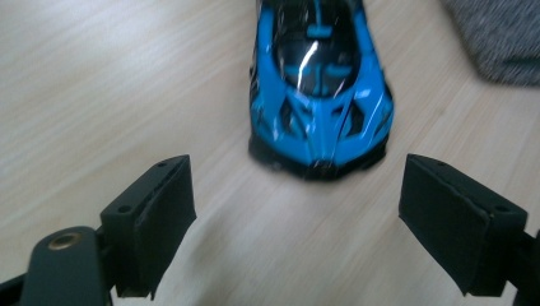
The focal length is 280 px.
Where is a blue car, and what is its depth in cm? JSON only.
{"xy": [321, 103], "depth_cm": 12.7}
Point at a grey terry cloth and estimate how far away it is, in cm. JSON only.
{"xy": [497, 23], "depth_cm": 16.8}
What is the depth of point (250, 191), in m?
0.13
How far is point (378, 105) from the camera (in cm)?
12.9
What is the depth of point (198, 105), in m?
0.16
